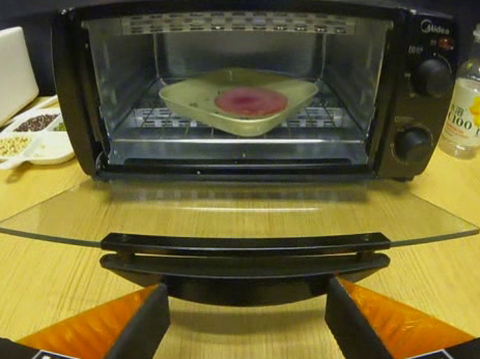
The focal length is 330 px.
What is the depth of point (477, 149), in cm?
35.7
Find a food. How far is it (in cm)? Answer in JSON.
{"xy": [249, 102], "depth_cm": 33.9}
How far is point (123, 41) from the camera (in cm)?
30.7
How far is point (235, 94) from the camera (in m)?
0.36
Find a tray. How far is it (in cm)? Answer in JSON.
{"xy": [189, 94], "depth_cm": 35.5}
